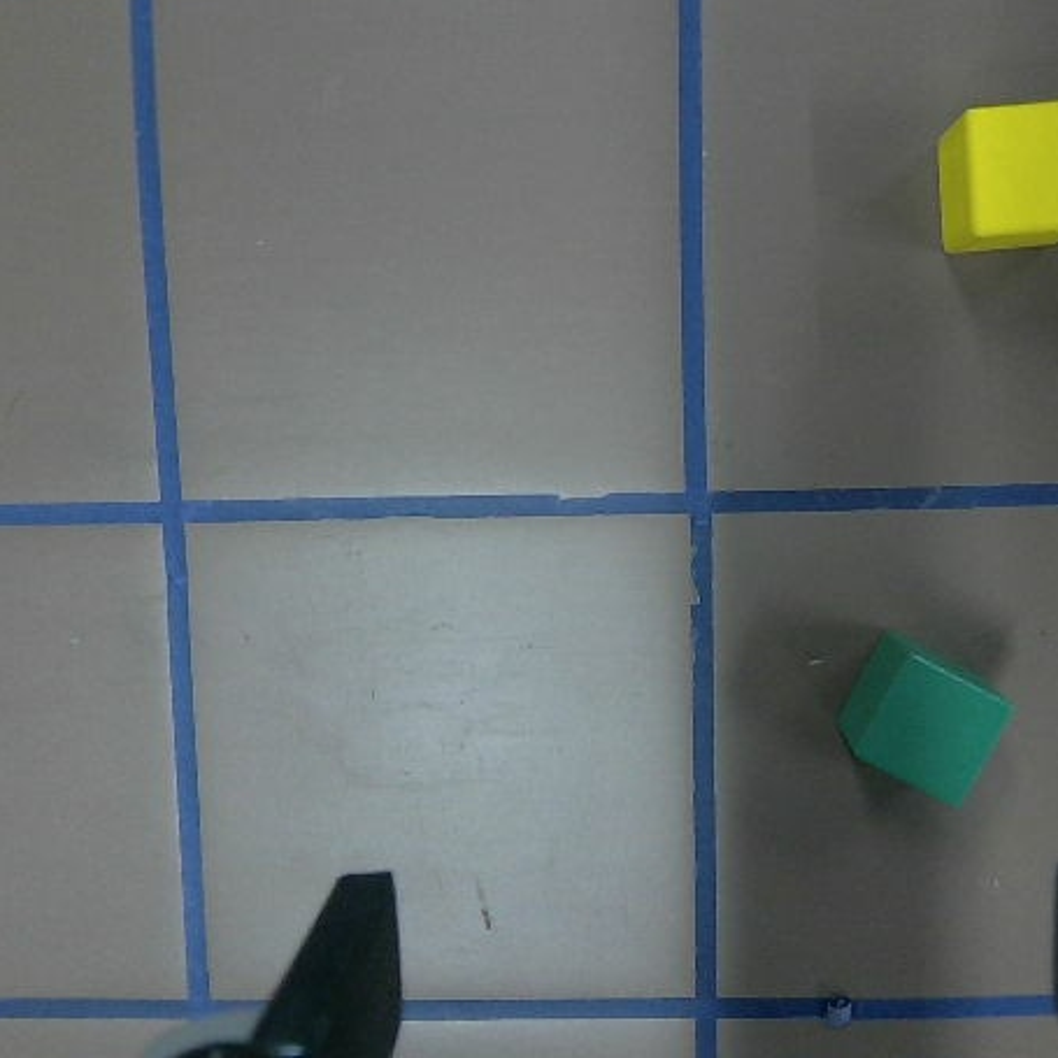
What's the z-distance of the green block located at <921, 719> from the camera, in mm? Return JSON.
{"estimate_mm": 434}
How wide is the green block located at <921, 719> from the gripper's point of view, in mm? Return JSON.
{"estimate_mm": 63}
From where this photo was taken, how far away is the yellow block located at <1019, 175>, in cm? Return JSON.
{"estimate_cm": 41.6}
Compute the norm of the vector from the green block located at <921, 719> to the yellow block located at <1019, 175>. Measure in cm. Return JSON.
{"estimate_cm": 21.7}
